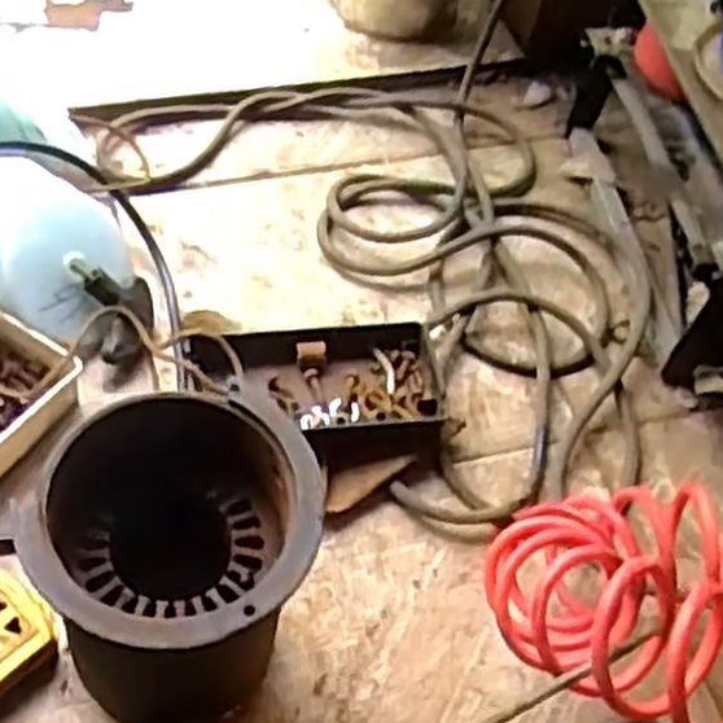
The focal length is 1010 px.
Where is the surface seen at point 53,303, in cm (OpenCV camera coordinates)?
(-22.3, -4.2, 71.4)

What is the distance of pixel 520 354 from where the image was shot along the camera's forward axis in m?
0.806

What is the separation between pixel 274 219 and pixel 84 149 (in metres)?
0.176

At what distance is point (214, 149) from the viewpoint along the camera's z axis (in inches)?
34.86

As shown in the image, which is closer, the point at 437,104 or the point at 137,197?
the point at 137,197

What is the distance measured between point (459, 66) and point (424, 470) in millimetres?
433

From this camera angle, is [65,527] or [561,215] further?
[561,215]

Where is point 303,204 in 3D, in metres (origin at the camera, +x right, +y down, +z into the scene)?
(-0.050, -0.135, 0.864)

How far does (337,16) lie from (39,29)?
11.46 inches

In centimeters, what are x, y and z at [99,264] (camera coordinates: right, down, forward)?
(-19.3, -7.1, 72.9)

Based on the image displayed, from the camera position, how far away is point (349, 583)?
26.56 inches

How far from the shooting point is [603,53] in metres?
0.846

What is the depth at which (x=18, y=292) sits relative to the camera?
69.1 centimetres

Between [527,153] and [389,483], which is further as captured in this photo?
[527,153]

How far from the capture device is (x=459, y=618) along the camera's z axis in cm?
67.5

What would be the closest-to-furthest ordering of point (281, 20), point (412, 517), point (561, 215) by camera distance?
point (412, 517) → point (561, 215) → point (281, 20)

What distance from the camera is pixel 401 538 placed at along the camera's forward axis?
702 millimetres

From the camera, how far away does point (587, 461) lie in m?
0.764

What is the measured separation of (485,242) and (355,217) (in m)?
0.111

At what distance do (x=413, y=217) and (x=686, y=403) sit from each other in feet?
0.865

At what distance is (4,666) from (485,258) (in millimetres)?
490

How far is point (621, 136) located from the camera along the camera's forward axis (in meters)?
0.981

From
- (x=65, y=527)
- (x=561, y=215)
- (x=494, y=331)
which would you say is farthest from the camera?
(x=561, y=215)
